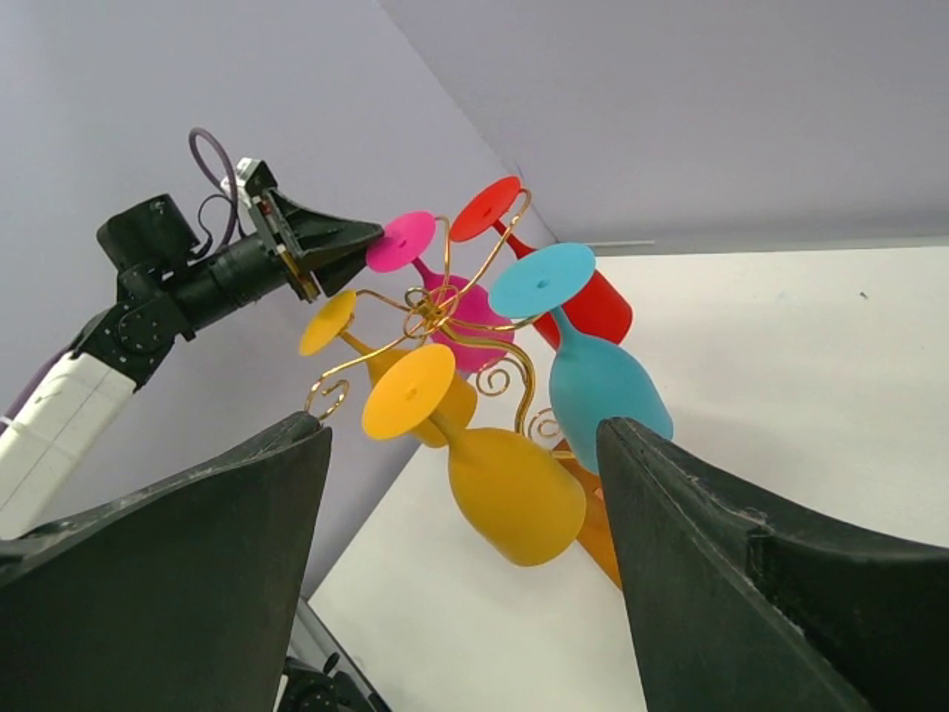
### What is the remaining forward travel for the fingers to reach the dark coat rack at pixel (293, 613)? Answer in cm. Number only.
Can't see any dark coat rack.

